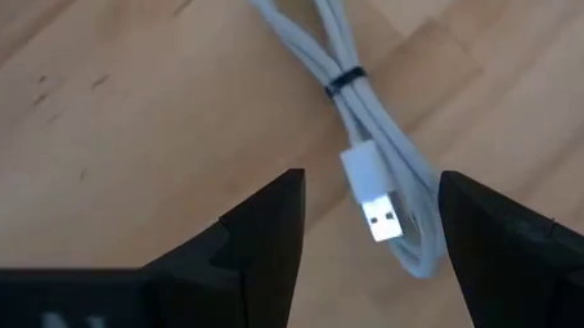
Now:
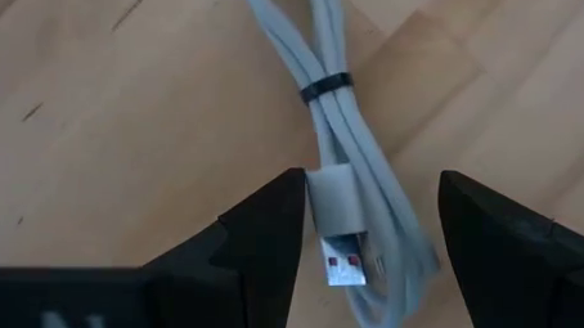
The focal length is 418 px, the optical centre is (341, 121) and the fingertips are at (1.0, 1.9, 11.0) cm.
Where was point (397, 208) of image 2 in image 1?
[420, 173]
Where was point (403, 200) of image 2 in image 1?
[424, 165]
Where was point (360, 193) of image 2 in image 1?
[386, 162]
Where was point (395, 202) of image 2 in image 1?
[418, 168]
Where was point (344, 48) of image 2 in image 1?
[355, 50]
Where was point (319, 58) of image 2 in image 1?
[335, 59]
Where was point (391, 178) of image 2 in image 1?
[412, 149]
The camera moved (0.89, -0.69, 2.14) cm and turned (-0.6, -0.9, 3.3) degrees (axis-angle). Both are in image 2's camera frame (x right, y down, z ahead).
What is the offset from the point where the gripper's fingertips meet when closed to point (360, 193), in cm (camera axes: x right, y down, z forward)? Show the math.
Same point in image 1: (386, 162)
Lens distortion: small
Without the rotation = (386, 162) rotated by (0.6, 0.9, -3.3) degrees = (395, 155)
Shift in y = 155 − 193 = -38 px
Pixels from centre = 155 − 121 = 34 px
Depth = (focal length × move down − pixels from centre × move ahead) ÷ shift = (418 × (-0.69) − 34 × 2.14) ÷ (-38) = (-288.42 − 72.76) ÷ (-38) = -361.18 ÷ (-38) = 9.5 cm
Right of the camera = (x − centre x) × depth ÷ focal length = (360 − 341) × 9.5 ÷ 418 = 0.4 cm
Down from the camera = (y − centre y) × depth ÷ focal length = (193 − 121) × 9.5 ÷ 418 = 1.6 cm
Offset = (right, down, depth) − fingertips = (0.4, 1.6, 9.5) − (1.0, 1.9, 11.0) = (-0.6, -0.3, -1.5) cm
Would closing now pinch that exact spot? yes
